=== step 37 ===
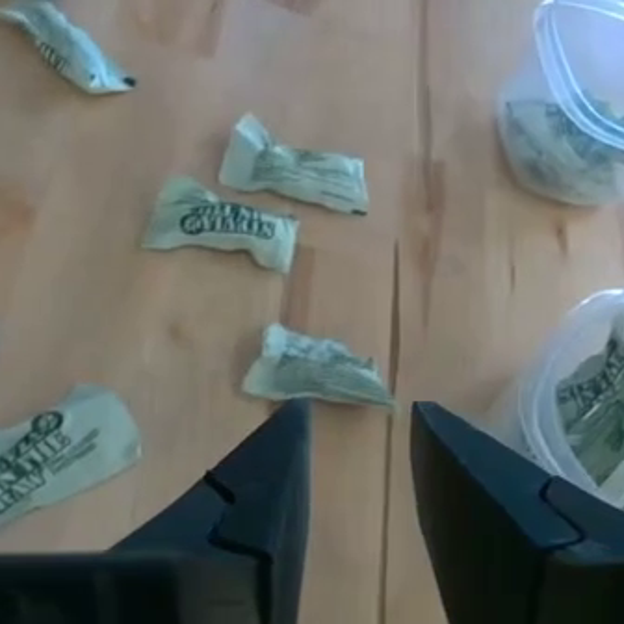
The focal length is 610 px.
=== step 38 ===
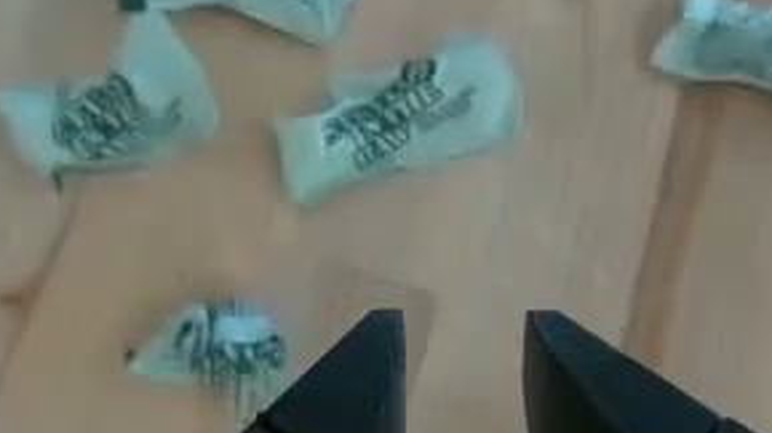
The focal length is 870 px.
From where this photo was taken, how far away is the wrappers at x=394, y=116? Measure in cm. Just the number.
20.8
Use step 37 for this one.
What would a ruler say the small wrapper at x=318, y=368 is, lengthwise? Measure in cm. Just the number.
4.6
